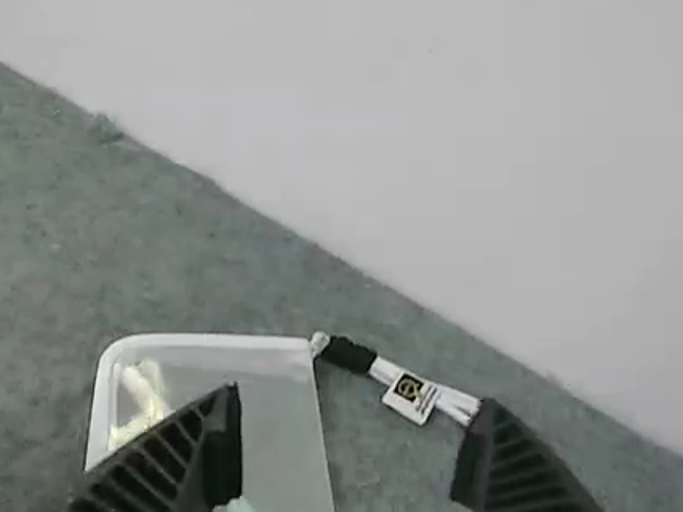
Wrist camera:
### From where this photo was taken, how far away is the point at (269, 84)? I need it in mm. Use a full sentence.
The point at (269, 84) appears at a camera distance of 497 mm.

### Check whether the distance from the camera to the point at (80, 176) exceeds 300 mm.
Yes.

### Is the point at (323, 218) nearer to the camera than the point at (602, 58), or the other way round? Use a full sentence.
Comparing how far the point at (602, 58) and the point at (323, 218) are from the camera, the nearer is the point at (602, 58).

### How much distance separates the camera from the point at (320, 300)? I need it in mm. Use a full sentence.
The point at (320, 300) is at a depth of 480 mm.

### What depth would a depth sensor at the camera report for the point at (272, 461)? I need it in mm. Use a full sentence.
The image puts the point at (272, 461) at a depth of 373 mm.

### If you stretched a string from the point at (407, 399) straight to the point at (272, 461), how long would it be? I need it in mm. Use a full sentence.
The distance separating the point at (407, 399) and the point at (272, 461) is roughly 94 mm.

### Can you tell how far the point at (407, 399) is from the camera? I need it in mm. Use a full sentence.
The camera sees the point at (407, 399) at a depth of 426 mm.

